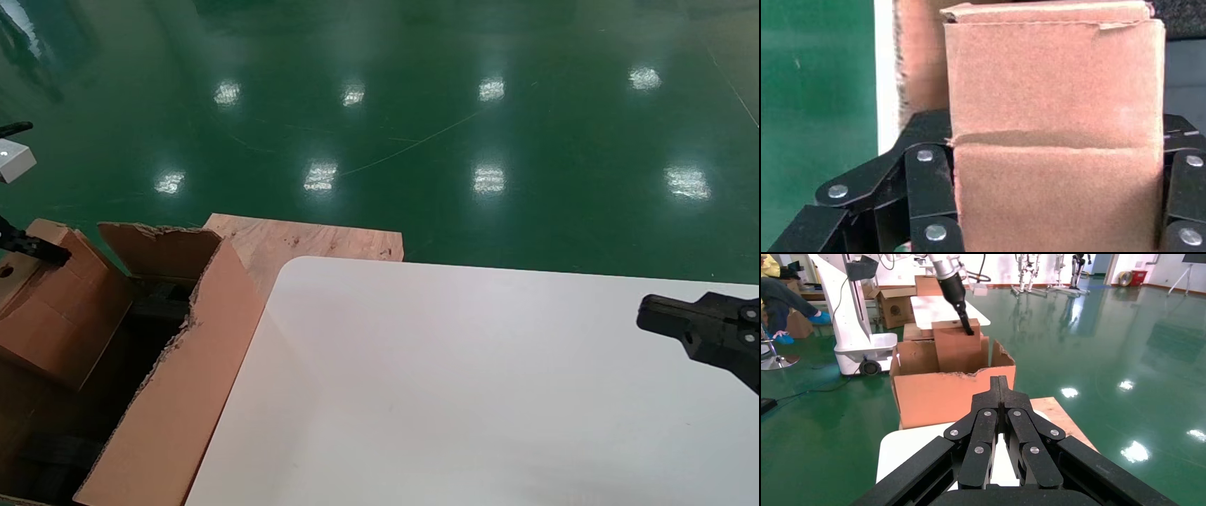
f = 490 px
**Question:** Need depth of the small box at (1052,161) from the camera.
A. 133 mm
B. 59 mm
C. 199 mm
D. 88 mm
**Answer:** A

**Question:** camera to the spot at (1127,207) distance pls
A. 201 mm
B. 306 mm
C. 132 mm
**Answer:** C

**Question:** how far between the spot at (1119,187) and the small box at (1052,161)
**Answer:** 19 mm

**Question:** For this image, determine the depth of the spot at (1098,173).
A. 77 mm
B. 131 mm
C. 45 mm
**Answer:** B

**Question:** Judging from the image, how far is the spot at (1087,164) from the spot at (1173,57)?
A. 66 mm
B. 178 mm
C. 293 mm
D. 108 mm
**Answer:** C

